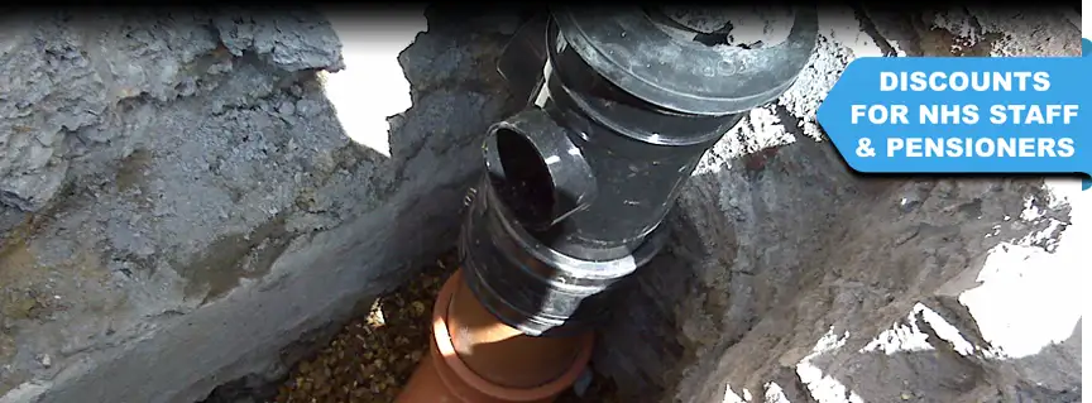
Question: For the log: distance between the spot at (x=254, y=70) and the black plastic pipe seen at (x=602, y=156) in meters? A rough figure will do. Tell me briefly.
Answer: Looks like 0.6 m.

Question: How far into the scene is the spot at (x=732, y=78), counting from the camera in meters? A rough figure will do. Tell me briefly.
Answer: I'd say 1.7 m.

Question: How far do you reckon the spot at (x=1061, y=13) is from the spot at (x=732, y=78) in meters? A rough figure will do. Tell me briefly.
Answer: 0.5 m

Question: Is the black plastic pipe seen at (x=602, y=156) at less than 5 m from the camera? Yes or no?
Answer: Yes.

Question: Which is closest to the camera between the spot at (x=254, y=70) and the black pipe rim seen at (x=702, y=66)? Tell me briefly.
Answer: The black pipe rim seen at (x=702, y=66) is nearer the lens.

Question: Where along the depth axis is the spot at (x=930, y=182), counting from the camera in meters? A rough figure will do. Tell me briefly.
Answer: The spot at (x=930, y=182) sits about 1.9 m away.

